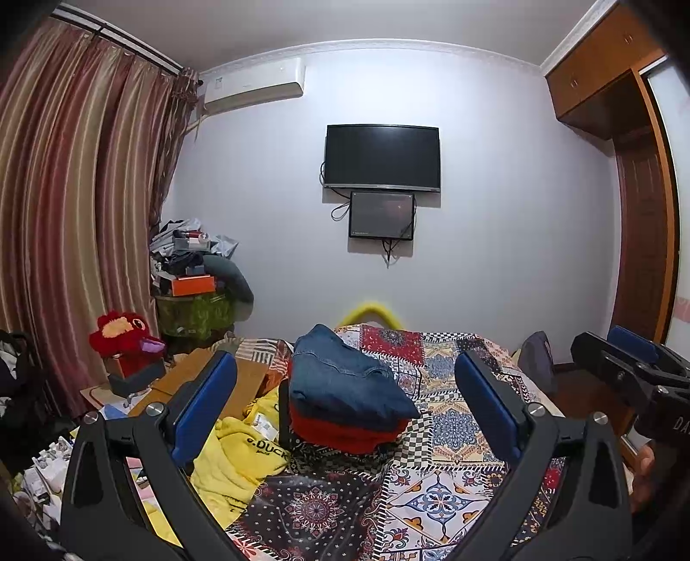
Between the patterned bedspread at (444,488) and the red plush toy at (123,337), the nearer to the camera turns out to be the patterned bedspread.
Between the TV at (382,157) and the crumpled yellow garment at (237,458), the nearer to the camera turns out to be the crumpled yellow garment.
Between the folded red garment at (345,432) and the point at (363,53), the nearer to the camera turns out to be the folded red garment at (345,432).
